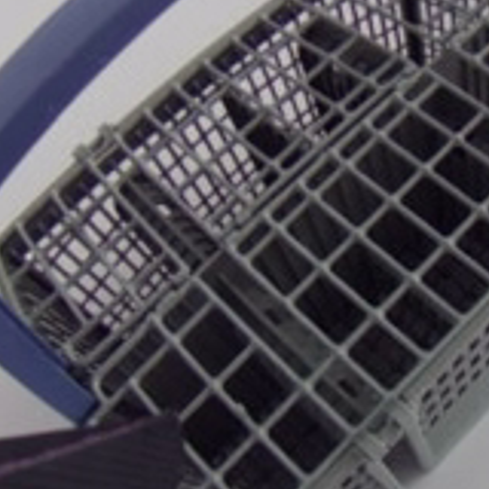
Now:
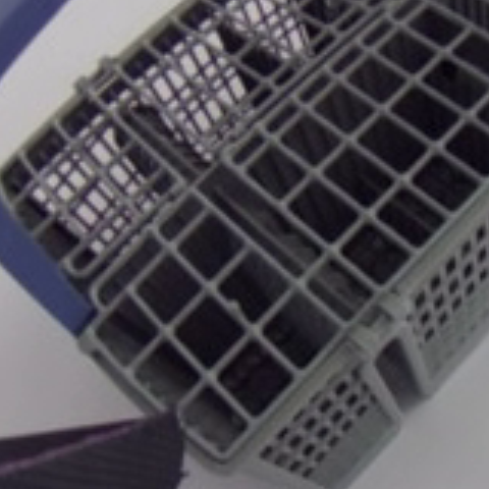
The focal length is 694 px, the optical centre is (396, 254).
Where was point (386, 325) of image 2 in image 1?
[393, 431]
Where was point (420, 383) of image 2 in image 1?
[422, 461]
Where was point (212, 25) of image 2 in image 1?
[216, 94]
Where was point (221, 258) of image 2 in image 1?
[226, 354]
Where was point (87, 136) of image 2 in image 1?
[86, 207]
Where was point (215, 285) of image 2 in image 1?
[220, 383]
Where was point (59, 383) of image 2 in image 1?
hidden
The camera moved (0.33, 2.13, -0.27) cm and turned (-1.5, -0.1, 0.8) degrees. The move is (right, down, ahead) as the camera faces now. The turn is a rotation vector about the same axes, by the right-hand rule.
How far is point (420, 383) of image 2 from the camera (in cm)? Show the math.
Match in image 1: (422, 461)
Lens distortion: too large to triangulate
Depth by eye: about 26.6 cm
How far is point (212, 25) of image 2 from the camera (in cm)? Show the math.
Match in image 1: (216, 94)
Lens distortion: too large to triangulate
Depth by eye: about 24.2 cm
